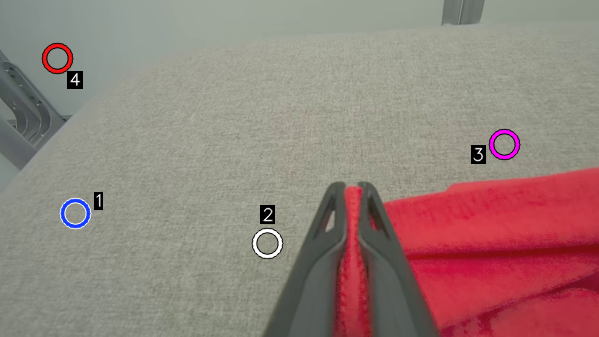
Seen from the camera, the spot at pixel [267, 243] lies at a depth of 14.8 centimetres.
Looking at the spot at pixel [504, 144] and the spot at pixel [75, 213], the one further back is the spot at pixel [75, 213].
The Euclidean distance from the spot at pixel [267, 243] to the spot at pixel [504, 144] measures 13.6 centimetres.
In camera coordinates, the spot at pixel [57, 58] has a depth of 75.8 centimetres.
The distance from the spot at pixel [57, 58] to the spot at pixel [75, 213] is 75.0 centimetres.
